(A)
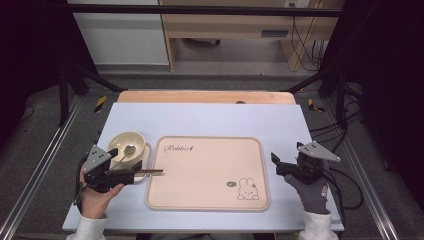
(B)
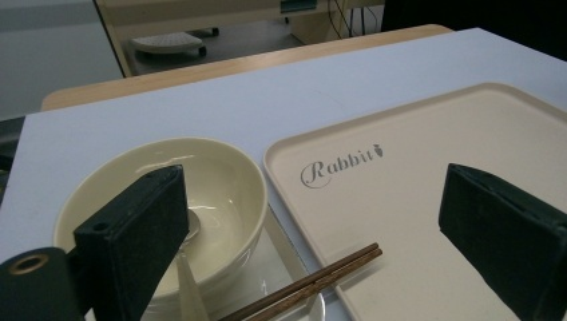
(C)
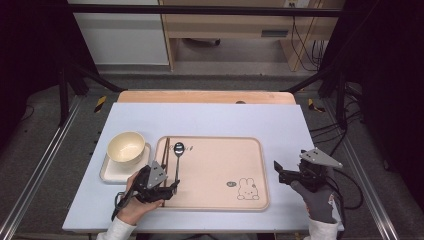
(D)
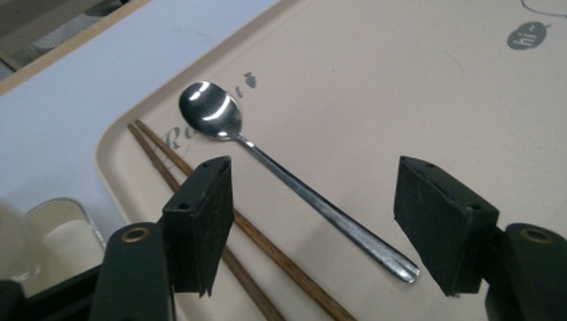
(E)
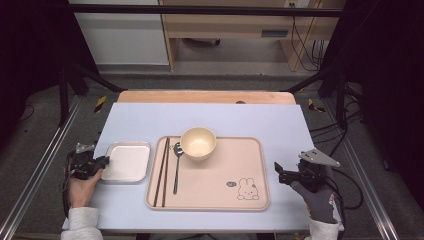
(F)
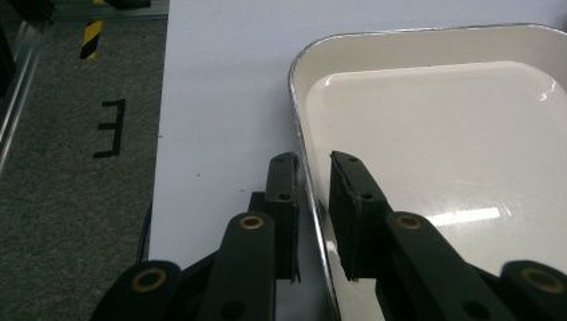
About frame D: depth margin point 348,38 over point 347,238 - 8.3 cm
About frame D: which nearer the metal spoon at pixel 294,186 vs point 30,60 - The metal spoon at pixel 294,186
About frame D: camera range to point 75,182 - 21.4 cm
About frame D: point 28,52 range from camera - 126.8 cm
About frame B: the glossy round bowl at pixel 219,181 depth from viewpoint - 22.5 cm
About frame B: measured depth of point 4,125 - 120.4 cm
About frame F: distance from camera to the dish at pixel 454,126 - 13.2 cm
